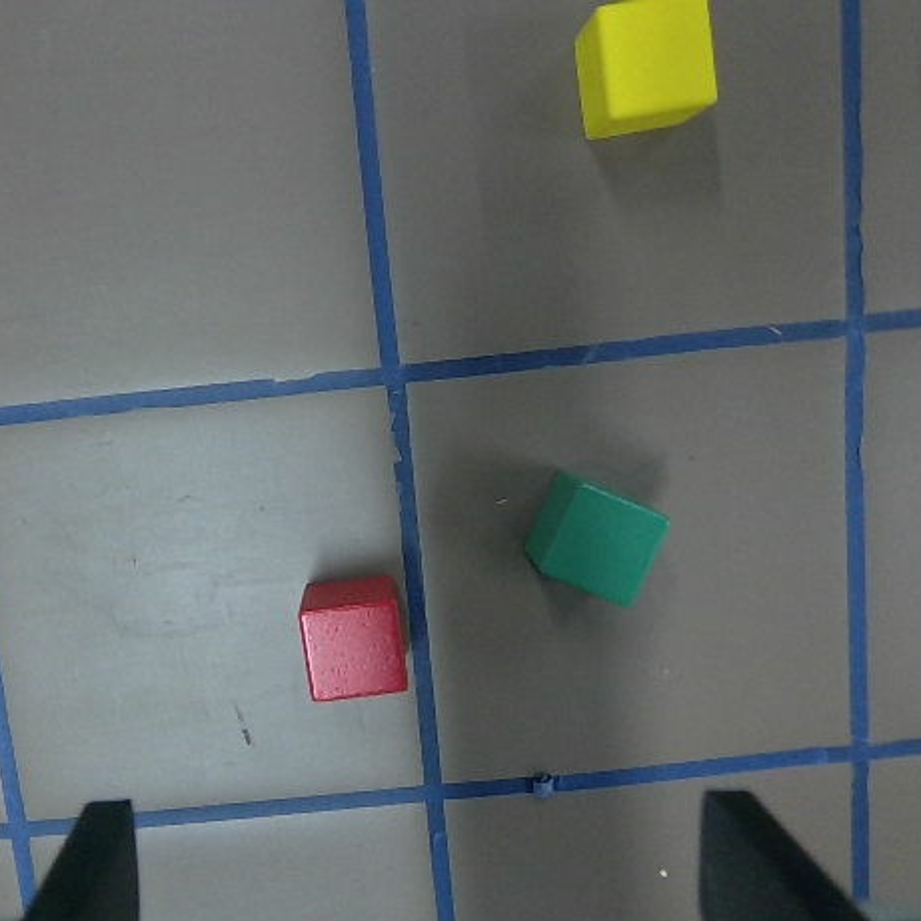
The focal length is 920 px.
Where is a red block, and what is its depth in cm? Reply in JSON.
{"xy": [348, 618], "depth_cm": 45.7}
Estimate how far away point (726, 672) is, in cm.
51.3
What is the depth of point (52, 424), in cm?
49.7
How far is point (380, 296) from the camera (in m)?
0.482
